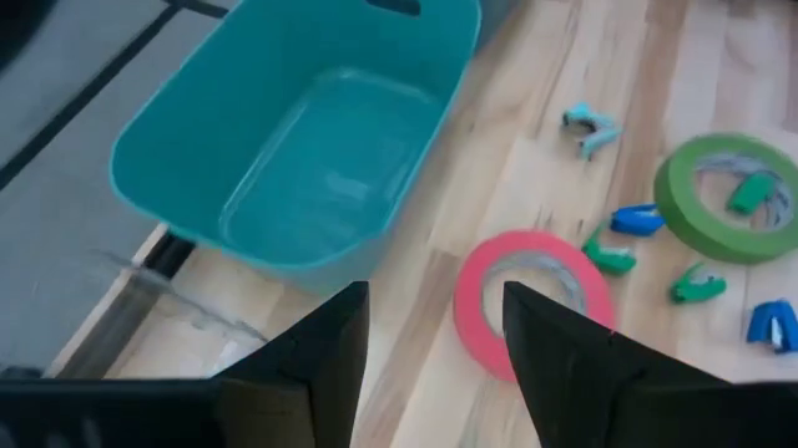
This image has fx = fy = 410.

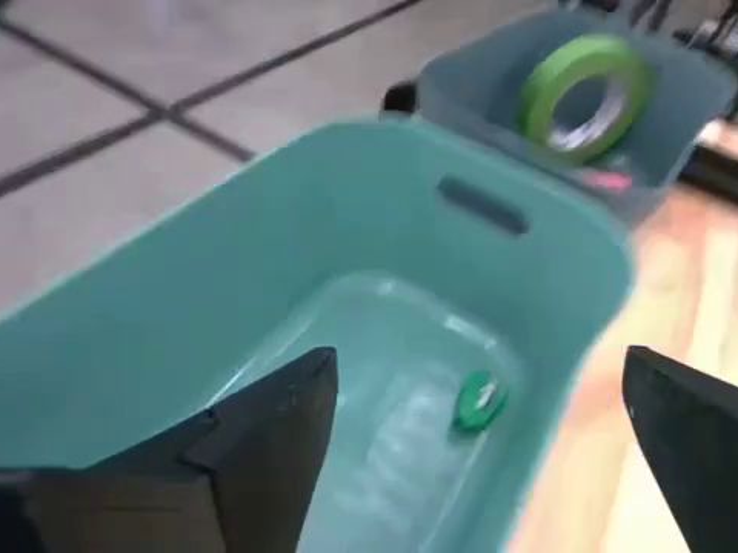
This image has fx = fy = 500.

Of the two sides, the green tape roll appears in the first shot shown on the right.
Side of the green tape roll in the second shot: right.
